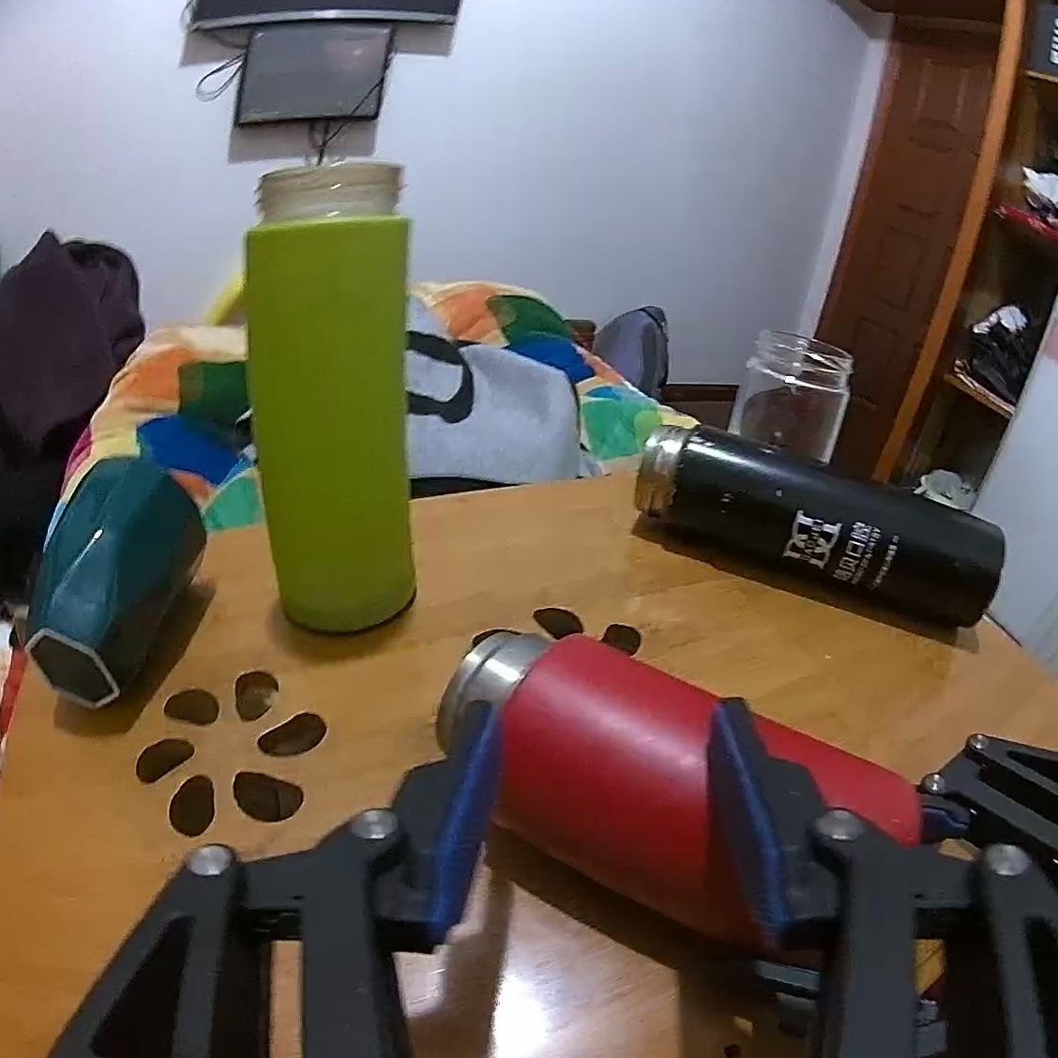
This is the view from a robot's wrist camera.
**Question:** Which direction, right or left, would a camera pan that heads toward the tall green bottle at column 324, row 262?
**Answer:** left

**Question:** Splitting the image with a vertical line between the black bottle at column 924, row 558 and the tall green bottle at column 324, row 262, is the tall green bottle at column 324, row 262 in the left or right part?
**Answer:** left

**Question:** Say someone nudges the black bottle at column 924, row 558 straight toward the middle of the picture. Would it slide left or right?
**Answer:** left

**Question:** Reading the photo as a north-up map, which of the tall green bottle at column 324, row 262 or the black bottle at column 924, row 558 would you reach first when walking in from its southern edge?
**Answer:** the black bottle

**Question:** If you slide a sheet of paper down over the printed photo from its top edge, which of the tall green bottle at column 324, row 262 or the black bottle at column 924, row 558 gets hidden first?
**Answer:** the tall green bottle

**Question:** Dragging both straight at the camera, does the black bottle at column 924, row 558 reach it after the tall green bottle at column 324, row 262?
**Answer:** yes

